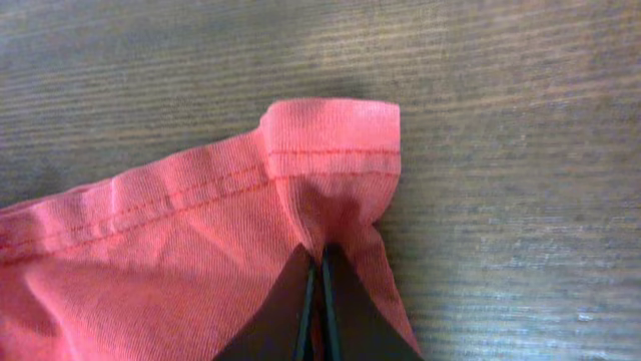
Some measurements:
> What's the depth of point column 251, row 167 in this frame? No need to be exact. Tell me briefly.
Point column 251, row 167 sits 10 cm from the camera.
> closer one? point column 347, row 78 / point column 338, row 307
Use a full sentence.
In this photo, of point column 347, row 78 and point column 338, row 307, the one closer to the camera is point column 338, row 307.
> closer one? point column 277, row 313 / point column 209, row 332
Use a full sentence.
In this photo, of point column 277, row 313 and point column 209, row 332, the one closer to the camera is point column 277, row 313.
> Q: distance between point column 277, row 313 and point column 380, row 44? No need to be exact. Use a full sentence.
The direct distance between point column 277, row 313 and point column 380, row 44 works out to 9 cm.
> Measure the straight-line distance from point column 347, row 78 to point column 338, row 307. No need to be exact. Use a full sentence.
From point column 347, row 78 to point column 338, row 307 it is 7 cm.
